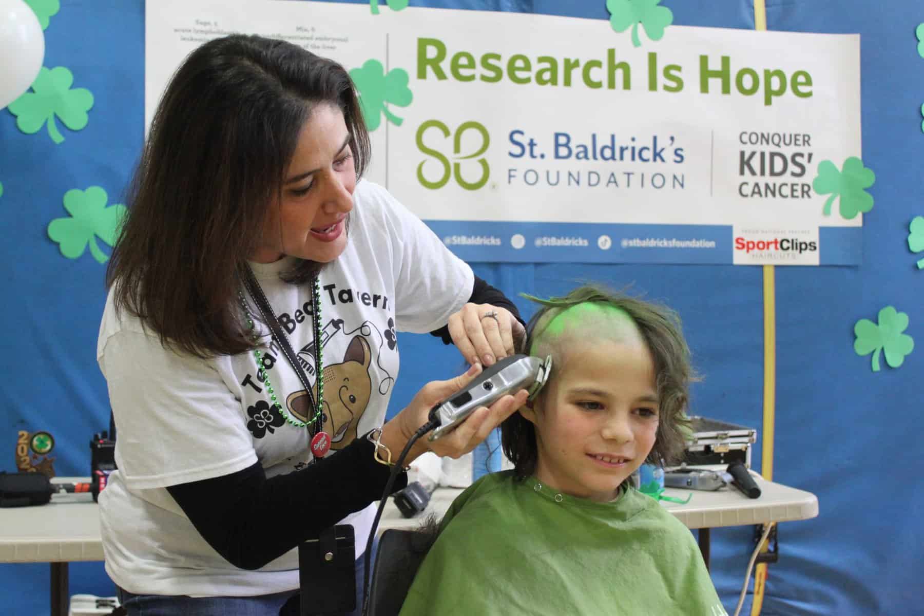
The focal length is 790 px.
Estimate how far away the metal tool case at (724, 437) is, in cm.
218.9
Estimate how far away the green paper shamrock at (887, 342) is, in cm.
310.4
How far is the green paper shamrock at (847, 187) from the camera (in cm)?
305.5
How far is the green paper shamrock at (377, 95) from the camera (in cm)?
265.6
